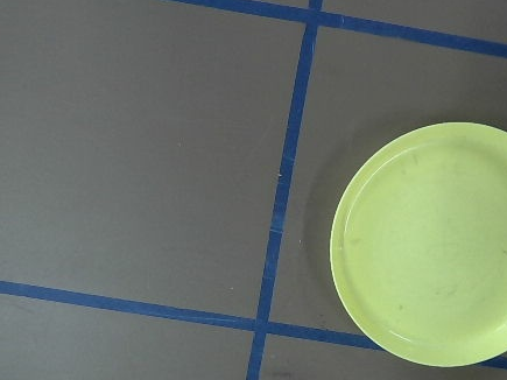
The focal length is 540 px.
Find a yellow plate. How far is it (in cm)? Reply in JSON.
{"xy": [453, 231], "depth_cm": 41.1}
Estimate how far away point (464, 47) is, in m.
0.397
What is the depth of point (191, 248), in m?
0.413
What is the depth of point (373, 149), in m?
0.406
